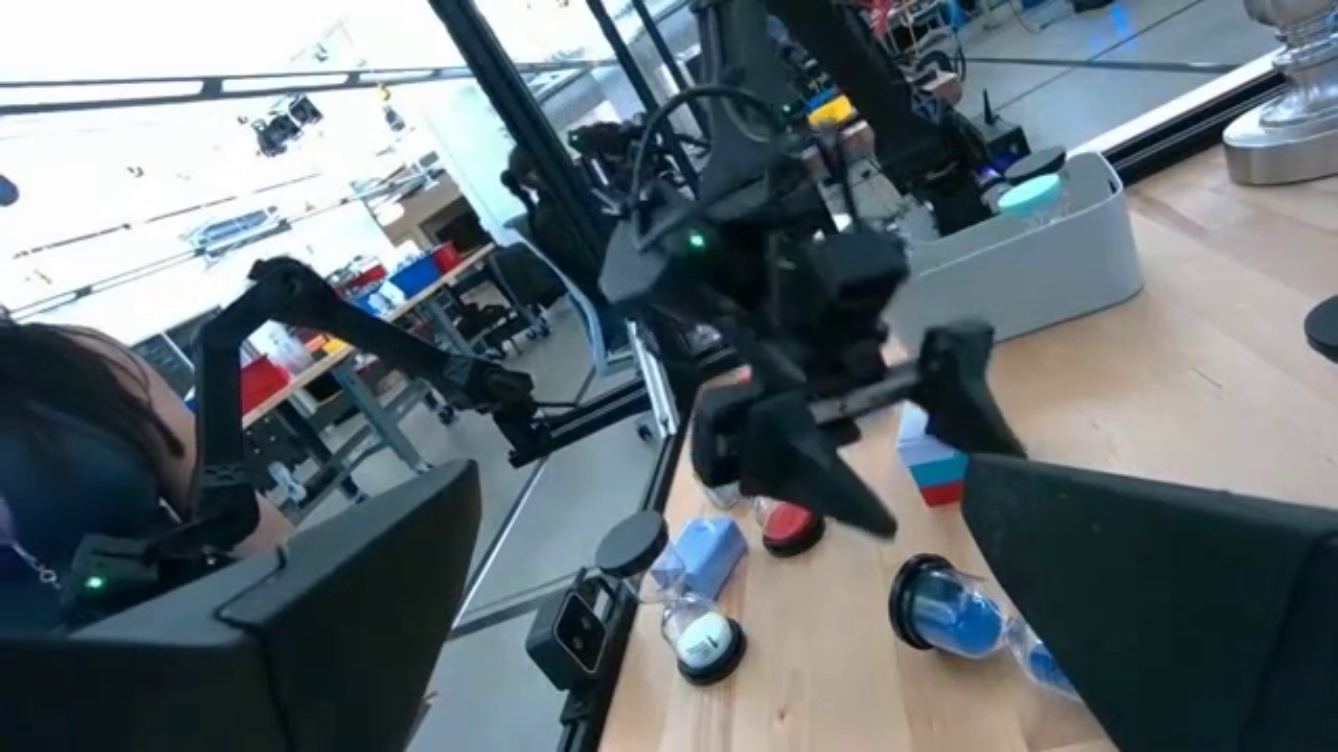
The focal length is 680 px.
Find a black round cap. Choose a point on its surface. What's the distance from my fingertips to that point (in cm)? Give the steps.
Where the fingertips would meet: pixel (731, 489), depth ≈ 10.9 cm
Black round cap: pixel (630, 550), depth ≈ 37.8 cm
Ahead = object depth - fingertip depth = 37.8 - 10.9 = 26.9 cm
Right of the fingertips ≈ -3.0 cm
Down from the fingertips ≈ 8.0 cm
Total distance = √(ahead² + right² + down²) = √(26.9² + (-3.0)² + 8.0²) = 28.2 cm
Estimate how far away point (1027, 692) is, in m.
0.292
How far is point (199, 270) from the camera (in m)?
4.184
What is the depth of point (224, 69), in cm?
373.9
